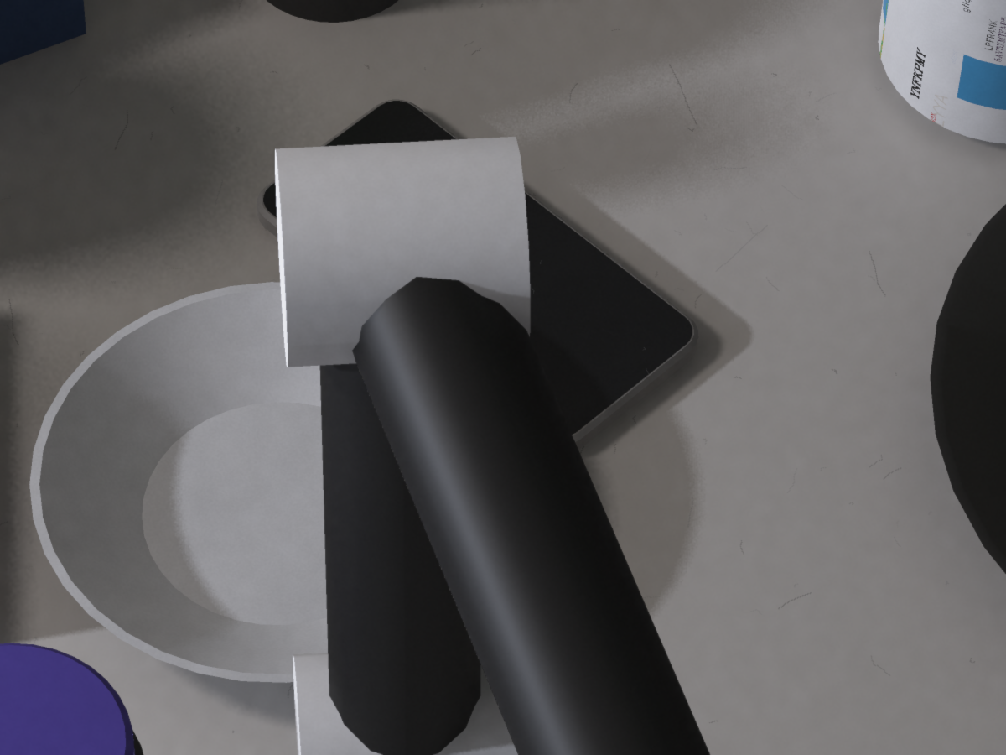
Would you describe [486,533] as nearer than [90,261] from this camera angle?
Yes

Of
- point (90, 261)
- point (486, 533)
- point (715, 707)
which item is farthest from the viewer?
point (90, 261)

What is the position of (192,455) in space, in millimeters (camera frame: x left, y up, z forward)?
(97, -24, 1347)

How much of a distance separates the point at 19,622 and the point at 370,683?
24.1 centimetres

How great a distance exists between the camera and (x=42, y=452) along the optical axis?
52.07 inches

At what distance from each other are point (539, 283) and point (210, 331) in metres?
0.108

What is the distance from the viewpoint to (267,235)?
140.6cm

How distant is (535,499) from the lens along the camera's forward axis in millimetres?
976

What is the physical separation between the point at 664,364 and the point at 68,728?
1.004ft

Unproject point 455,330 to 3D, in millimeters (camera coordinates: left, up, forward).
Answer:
(11, 11, 992)

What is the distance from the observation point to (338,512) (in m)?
1.064

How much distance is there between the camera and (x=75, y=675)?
1.138 meters

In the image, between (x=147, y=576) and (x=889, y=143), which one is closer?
(x=147, y=576)

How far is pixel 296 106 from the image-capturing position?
1.440m

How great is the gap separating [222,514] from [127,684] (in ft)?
0.216

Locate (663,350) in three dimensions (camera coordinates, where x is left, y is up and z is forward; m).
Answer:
(-0.051, 0.009, 1.371)

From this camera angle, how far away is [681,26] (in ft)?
4.809

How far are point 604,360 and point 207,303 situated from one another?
12.6cm

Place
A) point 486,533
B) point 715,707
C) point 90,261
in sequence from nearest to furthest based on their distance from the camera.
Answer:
1. point 486,533
2. point 715,707
3. point 90,261

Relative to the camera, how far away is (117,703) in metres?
1.133

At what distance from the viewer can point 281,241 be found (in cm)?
100.7

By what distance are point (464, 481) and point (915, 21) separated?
0.475 meters

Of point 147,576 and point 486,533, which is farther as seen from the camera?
point 147,576
